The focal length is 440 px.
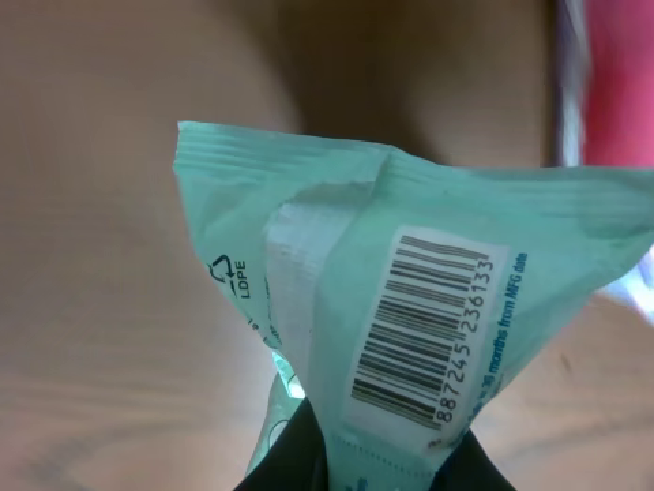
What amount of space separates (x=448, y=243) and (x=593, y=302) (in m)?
0.125

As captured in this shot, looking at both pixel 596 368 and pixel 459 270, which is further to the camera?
pixel 596 368

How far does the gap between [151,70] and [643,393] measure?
0.741 feet

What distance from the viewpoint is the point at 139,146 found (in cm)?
14.8

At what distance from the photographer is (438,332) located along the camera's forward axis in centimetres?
6.6

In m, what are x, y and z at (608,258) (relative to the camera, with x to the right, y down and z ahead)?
(0.047, 0.002, 0.069)

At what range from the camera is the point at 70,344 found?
0.185m

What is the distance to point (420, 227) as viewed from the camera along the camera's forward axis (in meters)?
0.074

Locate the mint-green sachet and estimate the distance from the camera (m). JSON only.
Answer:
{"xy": [406, 314], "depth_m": 0.068}

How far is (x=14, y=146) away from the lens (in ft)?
0.495

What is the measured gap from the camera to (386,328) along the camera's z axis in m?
0.069

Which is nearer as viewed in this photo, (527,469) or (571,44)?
(571,44)

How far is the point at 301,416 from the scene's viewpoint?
7.5 centimetres

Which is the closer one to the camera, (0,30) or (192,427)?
(0,30)

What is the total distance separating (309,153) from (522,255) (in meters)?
0.045

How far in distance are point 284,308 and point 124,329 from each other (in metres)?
0.124

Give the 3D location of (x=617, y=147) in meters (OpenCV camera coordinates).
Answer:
(0.095, -0.032, 0.135)

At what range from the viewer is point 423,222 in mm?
75
